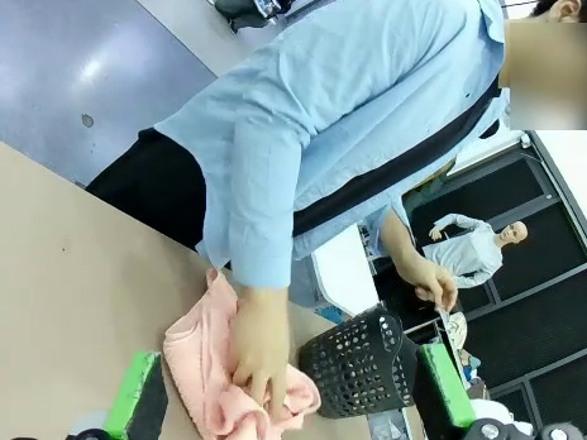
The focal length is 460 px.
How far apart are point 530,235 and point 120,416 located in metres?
5.53

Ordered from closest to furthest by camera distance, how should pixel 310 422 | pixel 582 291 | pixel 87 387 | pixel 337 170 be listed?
pixel 87 387 < pixel 337 170 < pixel 310 422 < pixel 582 291

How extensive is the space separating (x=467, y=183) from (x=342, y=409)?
208.68 inches

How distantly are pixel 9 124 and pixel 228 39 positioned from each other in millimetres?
3197

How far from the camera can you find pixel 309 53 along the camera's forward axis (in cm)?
60.1

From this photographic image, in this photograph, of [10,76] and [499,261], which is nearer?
[10,76]

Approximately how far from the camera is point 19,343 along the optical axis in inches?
16.29

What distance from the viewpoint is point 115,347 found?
1.770 ft

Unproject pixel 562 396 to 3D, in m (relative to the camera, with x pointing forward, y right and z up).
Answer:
(3.813, 2.704, -1.751)

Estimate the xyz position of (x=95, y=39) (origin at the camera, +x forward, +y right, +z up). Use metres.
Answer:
(2.255, -1.096, 1.007)

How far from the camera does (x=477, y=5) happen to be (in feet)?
2.06

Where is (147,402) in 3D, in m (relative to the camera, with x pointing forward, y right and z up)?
(0.118, -0.041, -0.051)

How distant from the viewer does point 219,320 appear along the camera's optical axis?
0.73 meters

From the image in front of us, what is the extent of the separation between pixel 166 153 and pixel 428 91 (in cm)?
42.9

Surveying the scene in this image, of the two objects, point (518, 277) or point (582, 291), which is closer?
point (582, 291)

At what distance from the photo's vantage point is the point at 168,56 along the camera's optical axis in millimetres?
2990

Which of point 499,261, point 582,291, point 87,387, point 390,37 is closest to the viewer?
point 87,387

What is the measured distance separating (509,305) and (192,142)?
477.5 cm

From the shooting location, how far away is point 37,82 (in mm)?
1747

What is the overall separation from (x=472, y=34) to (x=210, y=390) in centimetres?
66.4

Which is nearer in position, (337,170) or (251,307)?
(251,307)

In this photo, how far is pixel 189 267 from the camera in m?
0.76

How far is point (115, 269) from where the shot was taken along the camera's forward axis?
60.1 cm
